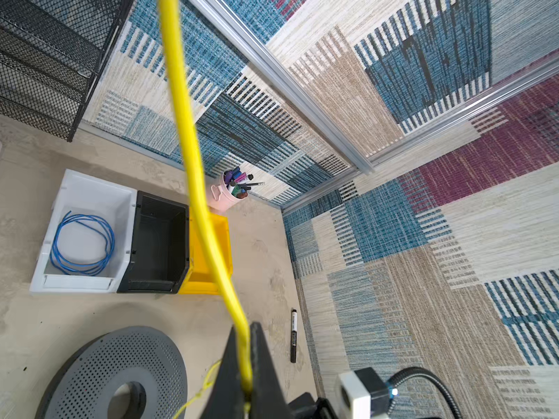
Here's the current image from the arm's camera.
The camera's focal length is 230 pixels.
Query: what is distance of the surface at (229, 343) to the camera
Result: 0.081 m
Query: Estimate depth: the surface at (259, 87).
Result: 0.551 m
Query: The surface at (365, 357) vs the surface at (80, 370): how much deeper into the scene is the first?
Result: 0.471 m
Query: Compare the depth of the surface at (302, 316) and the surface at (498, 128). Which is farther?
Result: The surface at (302, 316)
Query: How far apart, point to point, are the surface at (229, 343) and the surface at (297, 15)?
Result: 0.519 m
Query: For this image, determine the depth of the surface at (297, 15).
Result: 0.432 m
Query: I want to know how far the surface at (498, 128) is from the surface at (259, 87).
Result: 0.645 m
